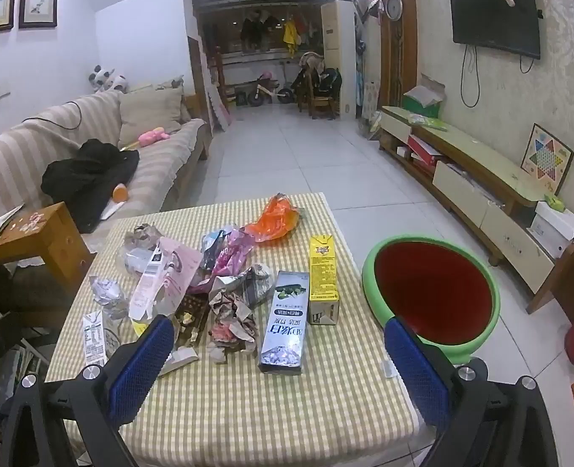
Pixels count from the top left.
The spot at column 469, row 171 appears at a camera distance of 109.3 centimeters.
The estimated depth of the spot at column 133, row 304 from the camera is 27.5 centimeters.
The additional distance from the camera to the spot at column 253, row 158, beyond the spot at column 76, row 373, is 180.3 centimeters.
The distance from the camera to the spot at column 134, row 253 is 38.4 centimeters.
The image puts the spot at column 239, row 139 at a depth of 252.1 centimeters.
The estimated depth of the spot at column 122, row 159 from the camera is 112.3 centimeters.
